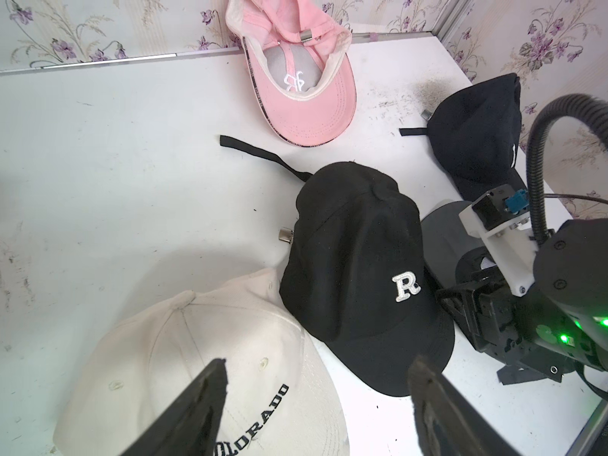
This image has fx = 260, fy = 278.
Compute the norm of the vector from the spot at pixel column 505, row 21 to the spot at pixel column 441, row 320. Give it in metres. Roughly is fine.
0.65 metres
How far is the spot at pixel column 505, row 21 from me, looking through this camera? Give it in metres. Roughly is fine.
0.54 metres
How far does the camera sit from the spot at pixel column 20, row 424? Give it in metres. Roughly is fine.
0.23 metres
What is the true 3D distance from the spot at pixel column 284, row 383 to the spot at pixel column 204, row 212? Give it in metres. Roughly is fine.
0.21 metres
What is the distance between the camera and the spot at pixel column 19, row 379? Give it in metres. Roughly is fine.
0.24 metres
Looking at this photo, what's the depth of the spot at pixel column 284, row 383? Give it in metres. Roughly is fine.
0.22 metres
